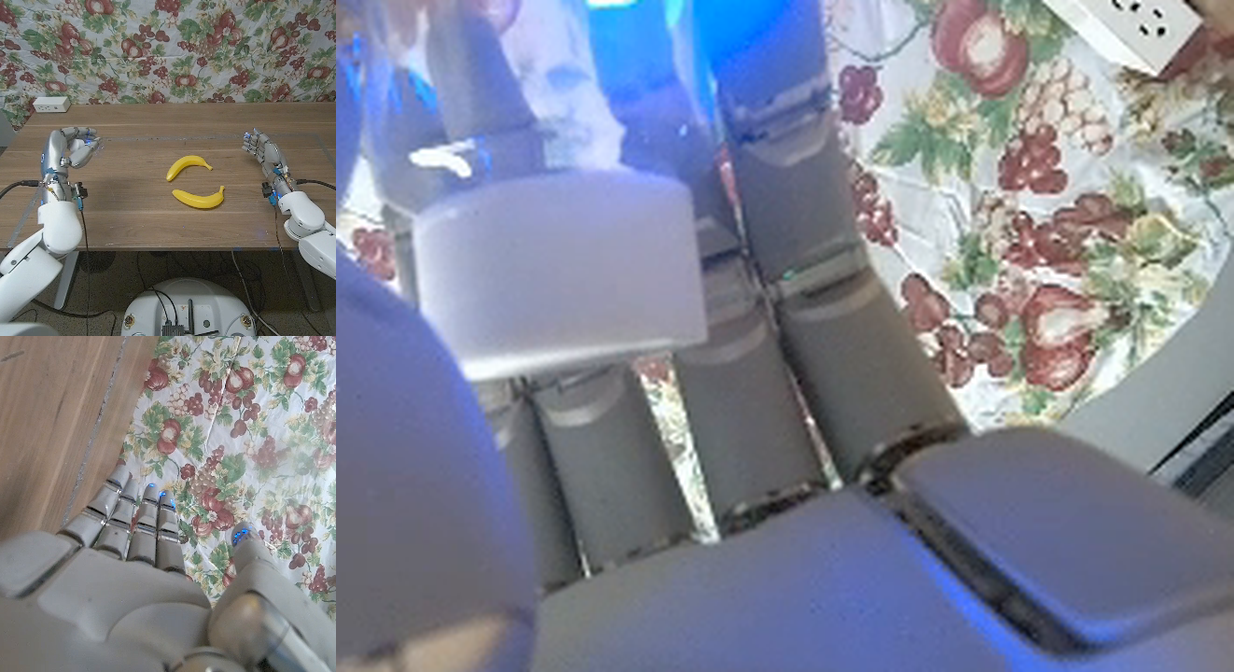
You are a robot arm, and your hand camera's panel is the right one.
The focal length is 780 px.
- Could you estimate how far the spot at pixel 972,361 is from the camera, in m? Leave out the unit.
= 0.770
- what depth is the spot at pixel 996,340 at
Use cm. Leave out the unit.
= 76.4
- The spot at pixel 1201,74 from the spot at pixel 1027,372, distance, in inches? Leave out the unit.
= 10.1
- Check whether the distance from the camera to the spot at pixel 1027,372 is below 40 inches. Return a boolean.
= true
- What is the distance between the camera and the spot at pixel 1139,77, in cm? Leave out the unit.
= 70.7
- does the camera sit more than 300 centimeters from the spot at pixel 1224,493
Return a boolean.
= false
